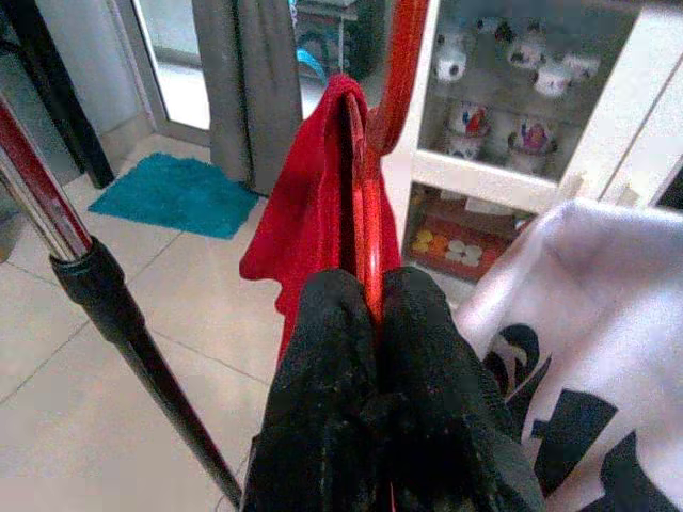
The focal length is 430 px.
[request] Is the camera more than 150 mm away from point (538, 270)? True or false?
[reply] true
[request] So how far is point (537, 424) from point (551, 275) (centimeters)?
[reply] 8.7 cm
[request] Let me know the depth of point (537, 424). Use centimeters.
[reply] 24.9 cm
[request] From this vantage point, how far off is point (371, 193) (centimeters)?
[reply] 10.3 cm
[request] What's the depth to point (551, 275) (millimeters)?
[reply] 237 mm
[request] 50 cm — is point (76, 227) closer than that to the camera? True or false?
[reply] true
